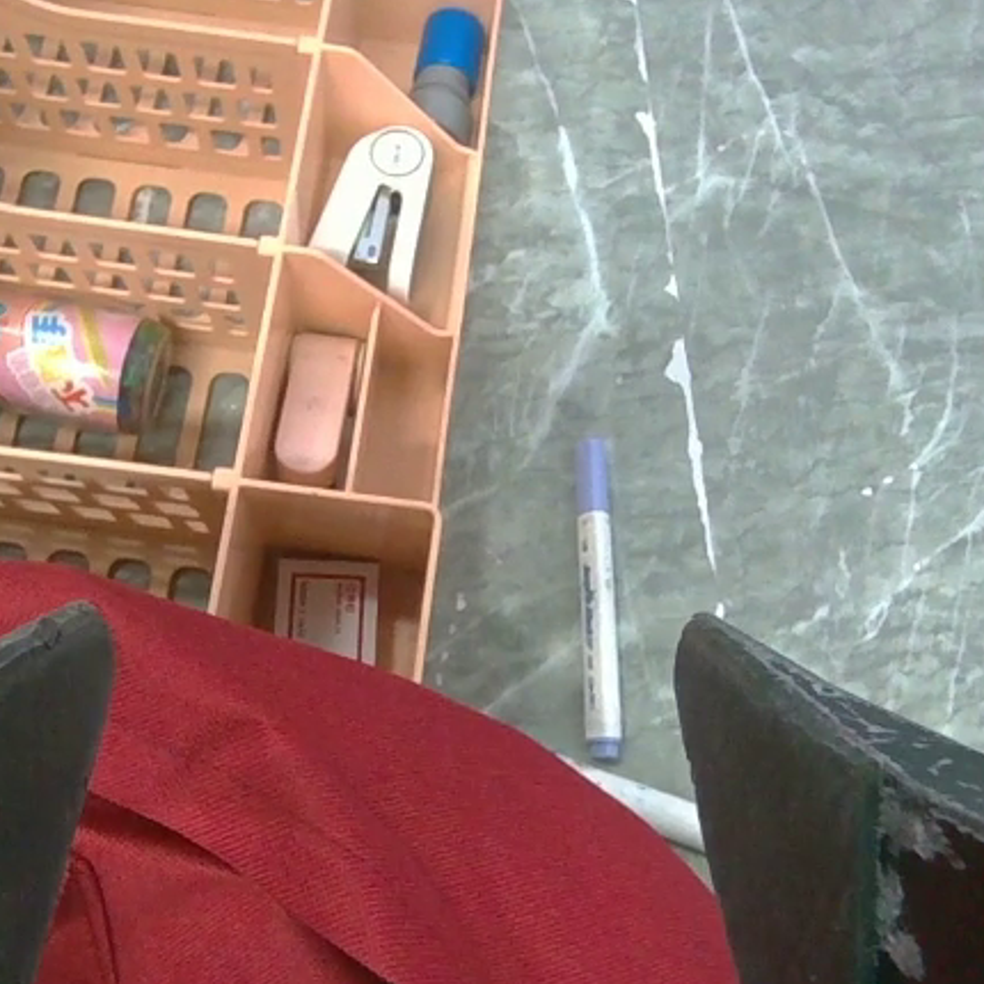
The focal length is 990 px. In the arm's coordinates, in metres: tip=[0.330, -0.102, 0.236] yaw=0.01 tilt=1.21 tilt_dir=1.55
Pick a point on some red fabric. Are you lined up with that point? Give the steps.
Red fabric: at (342, 843)
Going straight down, the gripper lands at: (378, 703)
Offset right in the image ~ -0.007 m
Offset up in the image ~ -0.031 m
Image right, in the arm's axes = (cos(yaw), sin(yaw)) = (cos(0.01), sin(0.01)) = (1.000, 0.010)
Image up, in the arm's axes = (-sin(yaw), cos(yaw)) = (-0.010, 1.000)
Move = offset right * image right + offset up * image up = -0.007 * (1.000, 0.010) + (-0.031) * (-0.010, 1.000) = (-0.007, -0.031) m
Goal = tip + move = (0.330, -0.102) + (-0.007, -0.031) = (0.323, -0.133) m
Length of the move = sqrt((-0.007)**2 + (-0.031)**2) = 0.032 m
Lined up (within 0.02 m)? 0.032 >= 0.02, so no
